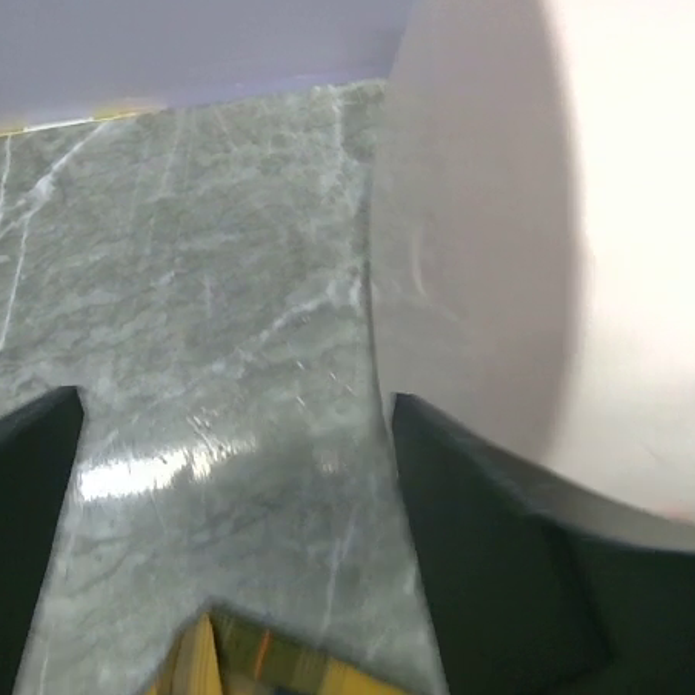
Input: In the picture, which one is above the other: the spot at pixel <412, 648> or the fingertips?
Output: the fingertips
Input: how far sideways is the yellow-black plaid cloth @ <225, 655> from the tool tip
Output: left: 13 millimetres
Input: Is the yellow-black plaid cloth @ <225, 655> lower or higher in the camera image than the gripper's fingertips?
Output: lower
